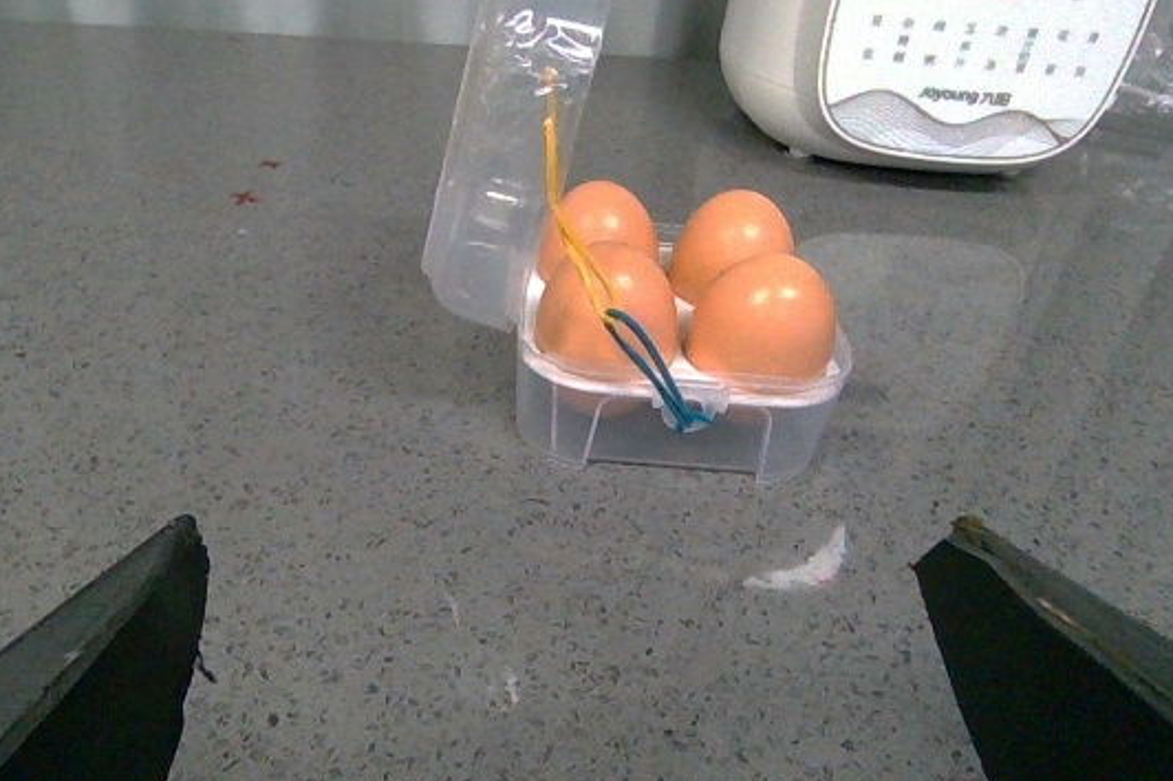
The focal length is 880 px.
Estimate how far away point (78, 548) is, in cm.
23.0
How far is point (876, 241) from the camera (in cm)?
42.7
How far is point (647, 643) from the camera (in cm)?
21.2
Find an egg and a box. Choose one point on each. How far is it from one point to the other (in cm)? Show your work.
Egg: pixel (763, 318), depth: about 24.5 cm
Box: pixel (759, 411), depth: about 25.0 cm
Offset across the image: about 2.6 cm
Depth offset = 25.0 - 24.5 = 0.5 cm
Straight-line distance = sqrt(offset across the image^2 + depth offset^2) = sqrt(2.6^2 + 0.5^2) = 2.6 cm
